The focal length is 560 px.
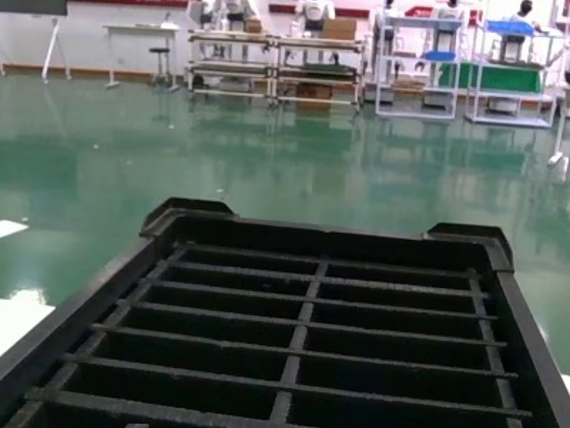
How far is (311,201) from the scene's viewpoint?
3.546 m

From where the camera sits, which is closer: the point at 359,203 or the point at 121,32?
the point at 359,203

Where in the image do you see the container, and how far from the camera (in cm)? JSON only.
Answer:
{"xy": [312, 357], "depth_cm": 38.6}

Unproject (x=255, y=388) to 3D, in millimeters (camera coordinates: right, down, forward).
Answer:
(-18, 110, 357)

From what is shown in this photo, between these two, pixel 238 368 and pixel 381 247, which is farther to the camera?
pixel 381 247

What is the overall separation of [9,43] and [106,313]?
7.619 meters

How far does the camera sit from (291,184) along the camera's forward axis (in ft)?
12.546

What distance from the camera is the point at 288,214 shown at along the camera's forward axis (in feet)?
10.878

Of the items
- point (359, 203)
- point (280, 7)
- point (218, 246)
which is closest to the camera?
point (218, 246)

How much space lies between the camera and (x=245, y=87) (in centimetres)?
652.4

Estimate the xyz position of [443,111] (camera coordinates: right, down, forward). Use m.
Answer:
(1.784, -1.145, 6.160)

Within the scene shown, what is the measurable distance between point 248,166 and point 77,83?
12.189ft

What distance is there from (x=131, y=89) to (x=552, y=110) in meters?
4.871

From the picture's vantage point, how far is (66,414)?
337 millimetres

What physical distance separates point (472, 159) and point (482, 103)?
170.1 centimetres

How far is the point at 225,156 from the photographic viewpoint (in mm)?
4379

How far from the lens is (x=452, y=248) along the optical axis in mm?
529

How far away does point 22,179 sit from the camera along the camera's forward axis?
11.813 ft
